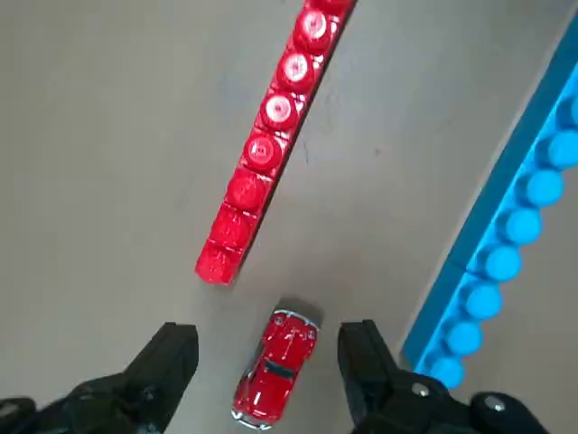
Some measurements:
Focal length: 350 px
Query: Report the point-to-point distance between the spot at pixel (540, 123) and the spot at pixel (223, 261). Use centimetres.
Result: approx 26.6 cm
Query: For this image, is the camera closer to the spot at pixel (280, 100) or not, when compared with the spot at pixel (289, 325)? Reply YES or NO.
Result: YES
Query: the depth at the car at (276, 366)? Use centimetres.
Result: It's roughly 29.1 cm from the lens.
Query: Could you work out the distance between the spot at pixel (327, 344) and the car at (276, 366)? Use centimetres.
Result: I get 5.7 cm.
